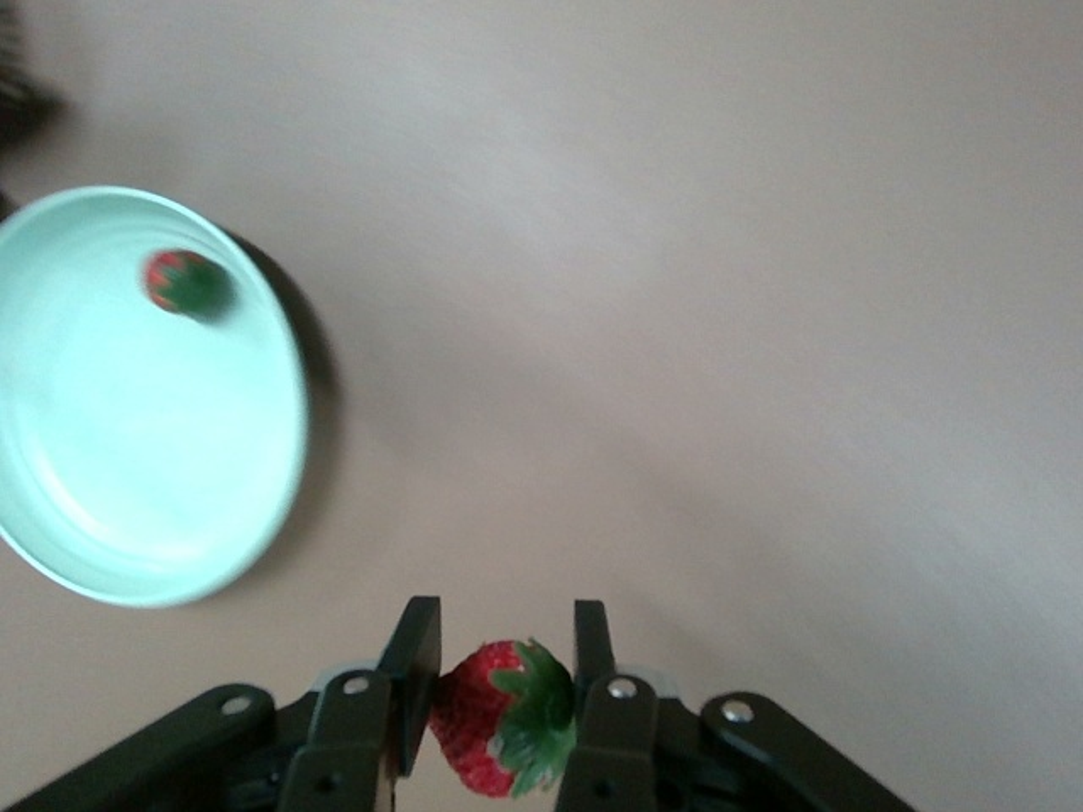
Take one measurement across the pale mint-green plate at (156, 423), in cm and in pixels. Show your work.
True size ≈ 19.3 cm
Edges: (153, 195), (153, 604)
Apparent size = 604 − 195 = 409 px
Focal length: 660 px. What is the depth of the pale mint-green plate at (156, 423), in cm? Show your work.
Depth = focal length × true size ÷ apparent size = 660 × 19.3 ÷ 409 = 31.1 cm
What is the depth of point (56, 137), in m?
0.331
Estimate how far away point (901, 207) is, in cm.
25.8
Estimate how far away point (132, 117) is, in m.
0.321
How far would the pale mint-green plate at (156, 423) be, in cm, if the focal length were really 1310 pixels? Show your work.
Depth = focal length × true size ÷ apparent size = 1310 × 19.3 ÷ 409 = 61.8 cm
